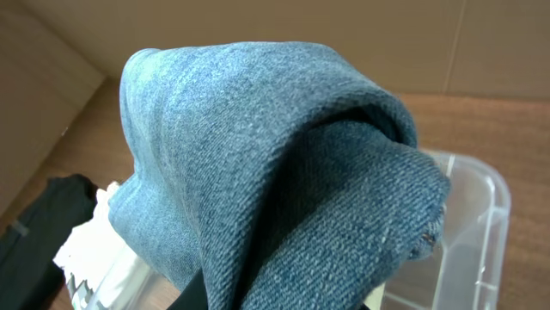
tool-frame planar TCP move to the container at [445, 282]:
right: 160 mm, down: 144 mm
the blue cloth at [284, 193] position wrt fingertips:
right: 3 mm, up: 34 mm, back: 14 mm
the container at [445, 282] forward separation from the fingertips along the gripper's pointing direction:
113 mm
